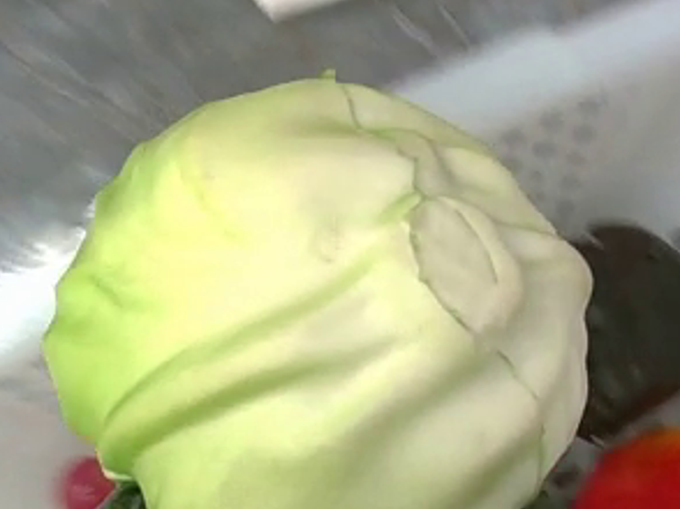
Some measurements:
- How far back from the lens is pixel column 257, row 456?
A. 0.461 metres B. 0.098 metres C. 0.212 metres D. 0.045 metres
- B
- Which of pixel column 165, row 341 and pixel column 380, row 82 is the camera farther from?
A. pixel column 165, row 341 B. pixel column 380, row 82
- B
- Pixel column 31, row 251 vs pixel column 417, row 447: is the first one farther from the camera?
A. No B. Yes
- B
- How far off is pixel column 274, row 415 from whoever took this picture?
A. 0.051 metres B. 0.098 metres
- B
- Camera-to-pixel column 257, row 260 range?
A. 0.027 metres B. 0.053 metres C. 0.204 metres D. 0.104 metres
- D
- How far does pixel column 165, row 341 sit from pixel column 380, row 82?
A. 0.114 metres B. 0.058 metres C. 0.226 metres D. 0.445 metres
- C
